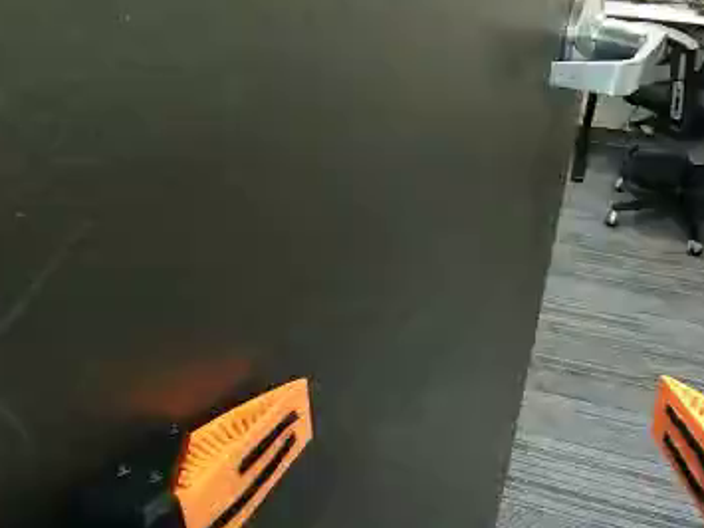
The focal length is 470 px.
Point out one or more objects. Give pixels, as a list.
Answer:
- silver lever handle [607, 56]
- door [211, 66]

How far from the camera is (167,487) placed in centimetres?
13.2

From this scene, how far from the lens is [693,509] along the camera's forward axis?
3.027ft

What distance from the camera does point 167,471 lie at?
140mm

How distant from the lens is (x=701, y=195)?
2.058m

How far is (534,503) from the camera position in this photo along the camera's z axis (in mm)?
1006

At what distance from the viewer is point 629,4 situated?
2.007 meters

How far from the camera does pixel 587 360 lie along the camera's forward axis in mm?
1317

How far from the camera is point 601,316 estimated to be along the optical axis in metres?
1.463
